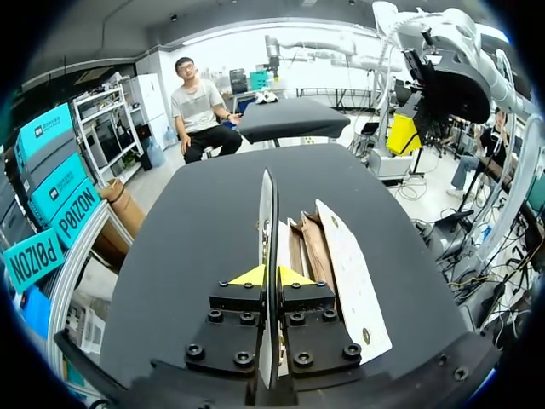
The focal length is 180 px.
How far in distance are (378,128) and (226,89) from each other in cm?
401.3

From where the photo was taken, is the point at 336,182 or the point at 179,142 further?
the point at 179,142

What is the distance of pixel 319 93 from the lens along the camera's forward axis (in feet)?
13.522

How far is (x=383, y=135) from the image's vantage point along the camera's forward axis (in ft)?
5.294

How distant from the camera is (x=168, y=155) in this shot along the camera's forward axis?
3387mm

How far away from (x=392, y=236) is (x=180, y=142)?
471.6 cm

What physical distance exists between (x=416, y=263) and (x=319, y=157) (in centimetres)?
45.5

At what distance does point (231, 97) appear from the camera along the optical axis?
3939mm

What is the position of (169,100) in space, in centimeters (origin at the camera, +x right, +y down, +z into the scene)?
(-271.7, -267.9, 362.6)

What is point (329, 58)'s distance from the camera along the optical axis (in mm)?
1459

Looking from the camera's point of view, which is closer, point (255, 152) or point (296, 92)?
point (255, 152)

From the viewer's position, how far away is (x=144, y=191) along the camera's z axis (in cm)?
233.9

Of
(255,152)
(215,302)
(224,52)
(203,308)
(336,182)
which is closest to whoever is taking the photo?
(215,302)

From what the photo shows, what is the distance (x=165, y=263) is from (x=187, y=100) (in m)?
1.413

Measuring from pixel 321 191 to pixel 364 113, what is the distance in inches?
191.91

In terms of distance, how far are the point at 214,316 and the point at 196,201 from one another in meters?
0.453

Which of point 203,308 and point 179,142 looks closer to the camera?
point 203,308

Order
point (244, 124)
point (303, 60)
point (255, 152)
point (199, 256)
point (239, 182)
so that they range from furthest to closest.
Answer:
1. point (303, 60)
2. point (244, 124)
3. point (255, 152)
4. point (239, 182)
5. point (199, 256)

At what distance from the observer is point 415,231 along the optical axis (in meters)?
0.298

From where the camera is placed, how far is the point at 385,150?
1593 millimetres

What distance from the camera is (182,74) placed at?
103.4 cm

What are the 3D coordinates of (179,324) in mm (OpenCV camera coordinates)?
(-152, 199, 217)

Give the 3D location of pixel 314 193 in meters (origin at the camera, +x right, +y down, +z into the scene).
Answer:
(0.105, -0.022, 0.438)
